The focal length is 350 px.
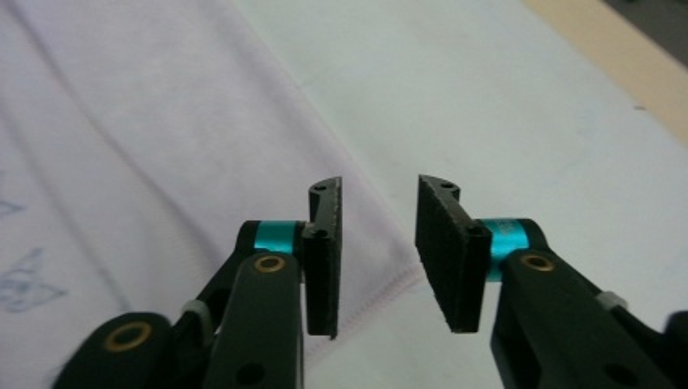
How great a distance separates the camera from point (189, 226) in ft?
0.576

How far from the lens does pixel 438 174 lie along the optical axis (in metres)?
0.194

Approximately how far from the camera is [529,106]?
210 mm

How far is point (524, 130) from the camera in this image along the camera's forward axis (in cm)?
20.4

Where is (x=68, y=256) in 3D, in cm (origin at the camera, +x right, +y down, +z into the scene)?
(-13.4, 3.1, 17.0)

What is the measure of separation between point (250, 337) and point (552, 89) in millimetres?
232

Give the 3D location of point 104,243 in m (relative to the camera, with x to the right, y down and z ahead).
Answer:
(-0.118, 0.025, 0.173)

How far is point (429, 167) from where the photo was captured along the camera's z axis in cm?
19.5

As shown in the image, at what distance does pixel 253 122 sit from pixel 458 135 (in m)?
0.118

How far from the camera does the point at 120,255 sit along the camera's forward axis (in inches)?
6.71

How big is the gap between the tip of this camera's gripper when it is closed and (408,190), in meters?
0.083

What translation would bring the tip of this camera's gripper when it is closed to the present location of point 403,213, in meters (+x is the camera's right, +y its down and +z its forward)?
(0.023, 0.004, 0.074)

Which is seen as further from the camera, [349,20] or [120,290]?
[349,20]

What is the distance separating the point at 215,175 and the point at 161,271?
5.4cm

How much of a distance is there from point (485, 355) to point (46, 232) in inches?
8.78

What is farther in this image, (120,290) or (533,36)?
(533,36)

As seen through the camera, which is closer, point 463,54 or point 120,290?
point 120,290

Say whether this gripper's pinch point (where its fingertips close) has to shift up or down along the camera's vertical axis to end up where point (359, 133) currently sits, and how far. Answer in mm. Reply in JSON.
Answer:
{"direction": "up", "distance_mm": 41}

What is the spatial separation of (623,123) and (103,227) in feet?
0.964

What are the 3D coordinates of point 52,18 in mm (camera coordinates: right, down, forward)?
(-188, -114, 227)

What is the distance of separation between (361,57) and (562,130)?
5.00 inches

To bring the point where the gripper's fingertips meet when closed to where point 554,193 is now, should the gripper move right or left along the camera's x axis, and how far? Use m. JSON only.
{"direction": "right", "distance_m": 0.106}

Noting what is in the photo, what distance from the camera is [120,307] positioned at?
16.2cm

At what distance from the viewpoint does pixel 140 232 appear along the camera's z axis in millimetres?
174

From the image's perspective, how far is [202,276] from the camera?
0.547ft
